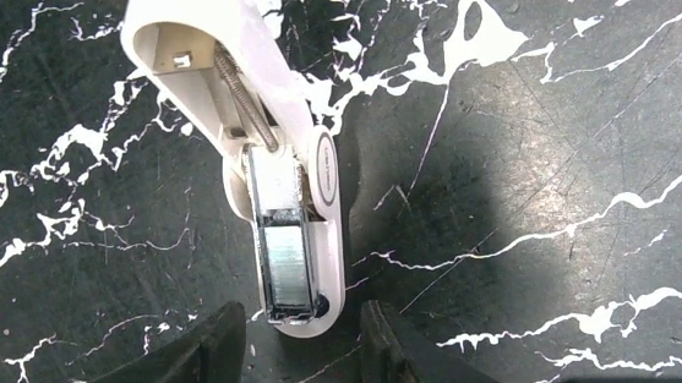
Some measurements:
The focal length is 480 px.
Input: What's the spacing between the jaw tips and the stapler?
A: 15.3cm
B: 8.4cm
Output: B
